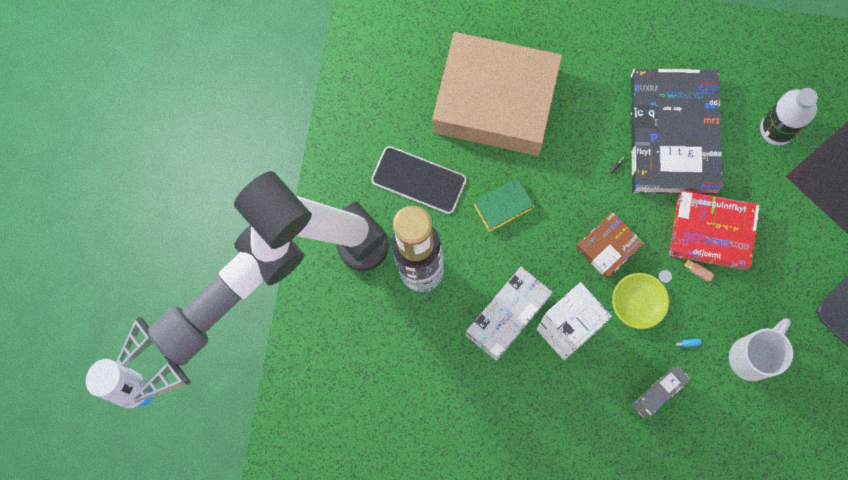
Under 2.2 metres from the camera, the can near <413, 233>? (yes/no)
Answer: yes
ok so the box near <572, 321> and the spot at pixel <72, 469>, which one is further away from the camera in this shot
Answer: spot at pixel <72, 469>
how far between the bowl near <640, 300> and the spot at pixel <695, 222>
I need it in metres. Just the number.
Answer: 0.16
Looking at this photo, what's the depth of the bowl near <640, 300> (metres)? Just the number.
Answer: 1.77
